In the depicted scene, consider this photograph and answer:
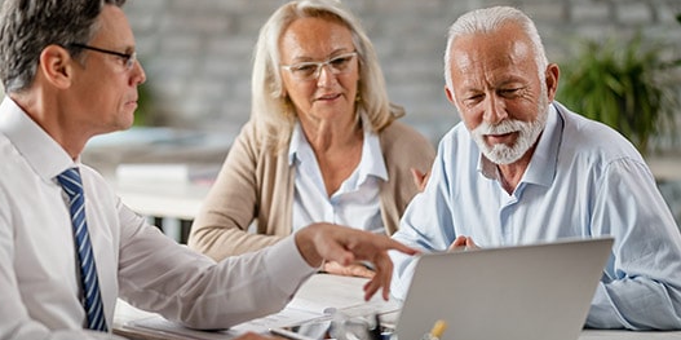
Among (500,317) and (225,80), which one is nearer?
(500,317)

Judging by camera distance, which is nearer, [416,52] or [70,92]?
[70,92]

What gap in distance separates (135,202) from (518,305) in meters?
2.35

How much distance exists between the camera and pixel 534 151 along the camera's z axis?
2.43 metres

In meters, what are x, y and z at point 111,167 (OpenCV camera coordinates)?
(-0.94, -0.01, 5.10)

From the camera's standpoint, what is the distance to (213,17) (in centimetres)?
651

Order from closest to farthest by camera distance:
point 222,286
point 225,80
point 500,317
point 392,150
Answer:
1. point 500,317
2. point 222,286
3. point 392,150
4. point 225,80

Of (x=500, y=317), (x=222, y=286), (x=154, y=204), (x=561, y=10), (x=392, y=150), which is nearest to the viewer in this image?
(x=500, y=317)

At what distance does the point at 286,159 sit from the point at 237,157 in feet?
0.47

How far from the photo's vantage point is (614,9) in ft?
17.8

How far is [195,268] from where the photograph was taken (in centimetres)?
226

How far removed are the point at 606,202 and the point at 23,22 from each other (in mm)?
1093

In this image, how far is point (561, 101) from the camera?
4.78 meters

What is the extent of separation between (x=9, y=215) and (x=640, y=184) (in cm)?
114

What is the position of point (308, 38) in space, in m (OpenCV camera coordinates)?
(-0.09, -0.35, 3.32)

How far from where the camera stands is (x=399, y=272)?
2498 millimetres

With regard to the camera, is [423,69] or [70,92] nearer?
[70,92]

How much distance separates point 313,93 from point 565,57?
7.82 feet

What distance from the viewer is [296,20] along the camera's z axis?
11.0ft

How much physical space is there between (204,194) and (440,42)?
2.28 meters

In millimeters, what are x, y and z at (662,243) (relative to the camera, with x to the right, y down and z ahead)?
(580, 133, 2238)

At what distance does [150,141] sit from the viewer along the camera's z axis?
602cm

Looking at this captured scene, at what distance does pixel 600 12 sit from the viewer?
5448 millimetres
